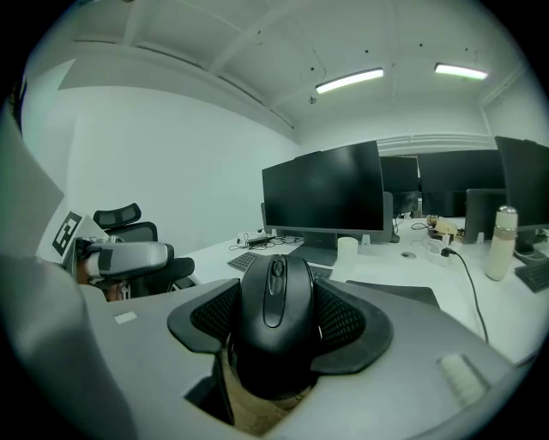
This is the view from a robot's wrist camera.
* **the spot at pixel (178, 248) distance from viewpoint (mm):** 1165
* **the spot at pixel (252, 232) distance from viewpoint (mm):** 1056
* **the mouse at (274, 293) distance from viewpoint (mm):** 92
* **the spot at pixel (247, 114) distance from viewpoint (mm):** 2017
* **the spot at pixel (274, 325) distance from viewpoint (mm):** 76
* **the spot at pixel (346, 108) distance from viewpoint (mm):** 2392
